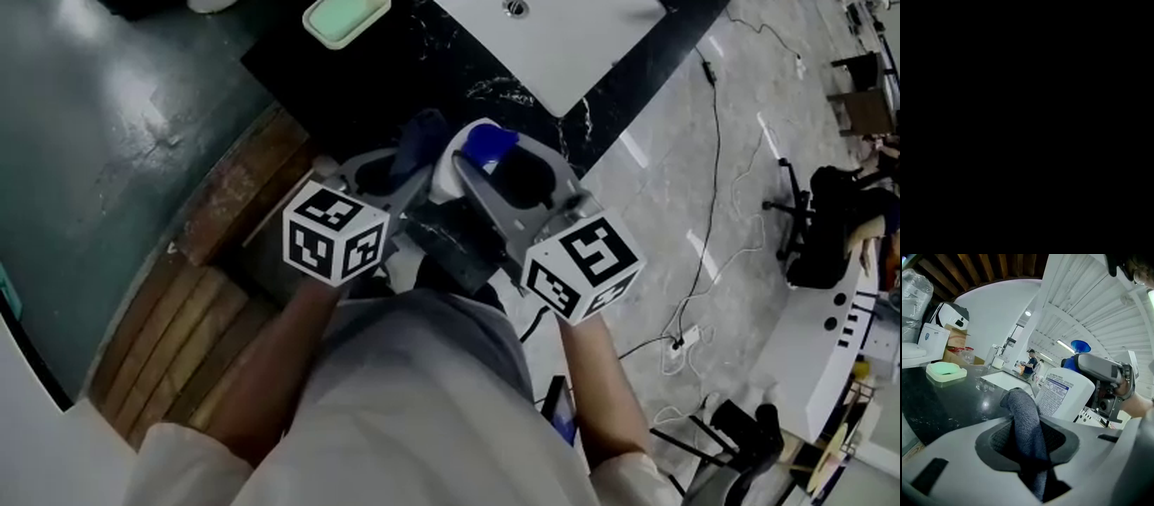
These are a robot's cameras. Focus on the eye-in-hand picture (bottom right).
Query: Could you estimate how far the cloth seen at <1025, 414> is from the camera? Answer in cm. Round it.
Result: around 9 cm
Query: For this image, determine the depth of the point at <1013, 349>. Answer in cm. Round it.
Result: around 191 cm
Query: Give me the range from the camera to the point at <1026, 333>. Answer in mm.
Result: around 1852 mm
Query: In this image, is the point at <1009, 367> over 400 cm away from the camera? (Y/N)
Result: N
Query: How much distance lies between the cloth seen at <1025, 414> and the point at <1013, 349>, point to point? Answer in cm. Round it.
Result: around 206 cm
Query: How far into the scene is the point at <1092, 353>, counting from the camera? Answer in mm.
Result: around 2489 mm
